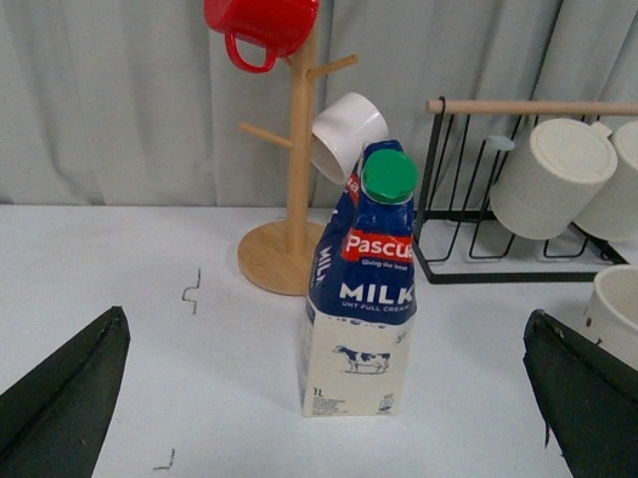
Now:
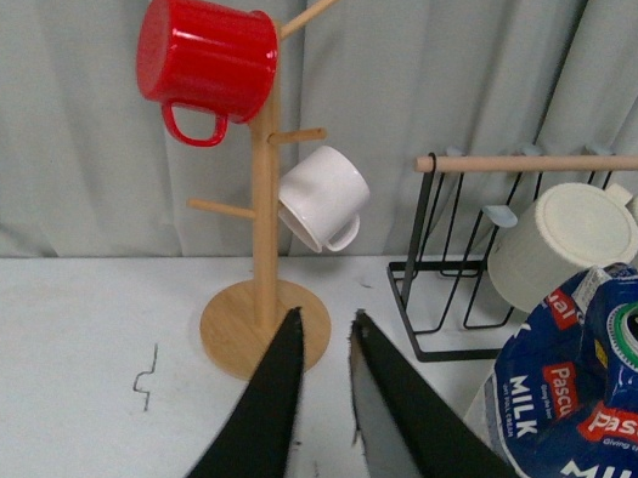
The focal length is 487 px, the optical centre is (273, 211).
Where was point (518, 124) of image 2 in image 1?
[515, 81]
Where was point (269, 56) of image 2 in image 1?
[313, 0]
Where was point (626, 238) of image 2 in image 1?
[606, 159]
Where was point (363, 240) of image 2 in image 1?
hidden
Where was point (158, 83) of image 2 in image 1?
[225, 14]
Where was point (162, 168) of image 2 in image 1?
[206, 116]
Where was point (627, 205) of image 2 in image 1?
[608, 137]
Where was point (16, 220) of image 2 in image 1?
[74, 166]
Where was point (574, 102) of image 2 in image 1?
[563, 61]
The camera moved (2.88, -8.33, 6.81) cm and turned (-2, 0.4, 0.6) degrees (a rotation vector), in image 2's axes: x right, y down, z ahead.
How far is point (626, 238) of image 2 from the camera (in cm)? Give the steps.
Same point in image 1: (606, 159)
Lens distortion: small
Corrected for the turn = (606, 159) rotated by (2, -0.4, -0.6) degrees = (602, 139)
Shift in y = 139 - 238 = -99 px
Pixels from centre = 139 - 211 = -72 px
Depth = (focal length * move down - pixels from centre * move ahead) / shift = (487 * (-8.33) - (-72) * 6.81) / (-99) = (-4056.71 - (-490.32)) / (-99) = -3566.39 / (-99) = 36.0 cm
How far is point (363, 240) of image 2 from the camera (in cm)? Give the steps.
Same point in image 1: hidden, so can't triangulate
Depth ≈ 55.5 cm
